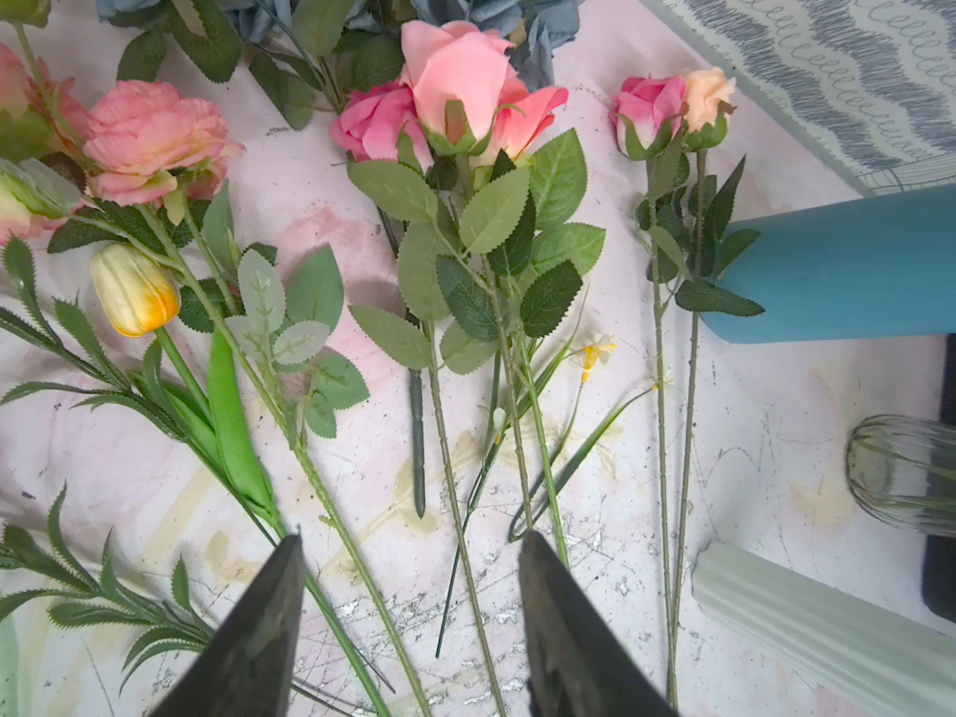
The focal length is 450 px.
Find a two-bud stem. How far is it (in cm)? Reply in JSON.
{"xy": [672, 103], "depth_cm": 32.9}
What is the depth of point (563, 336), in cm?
34.0
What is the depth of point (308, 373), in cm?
26.4
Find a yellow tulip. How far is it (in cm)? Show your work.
Location: (134, 291)
Endpoints: (109, 245), (155, 329)
Apparent size = sqrt((155 - 109)^2 + (329 - 245)^2) = 96 px
Actual size ≈ 4.3 cm
Depth = focal length * actual size / apparent size = 450 * 4.3 / 96 = 20.2 cm
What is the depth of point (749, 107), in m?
0.434
